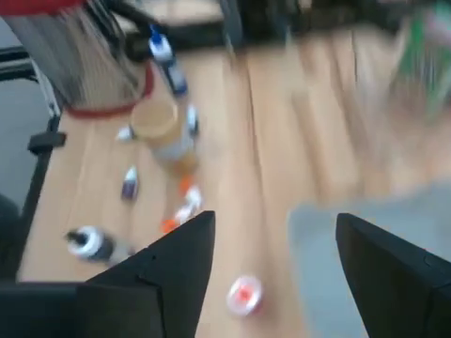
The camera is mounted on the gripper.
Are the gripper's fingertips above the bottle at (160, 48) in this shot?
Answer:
Nope.
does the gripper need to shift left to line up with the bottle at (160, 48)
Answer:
yep
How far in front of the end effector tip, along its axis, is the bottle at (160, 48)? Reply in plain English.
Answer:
Moving straight along its axis, the tool tip reaches the level of the bottle at (160, 48) after 15.2 in.
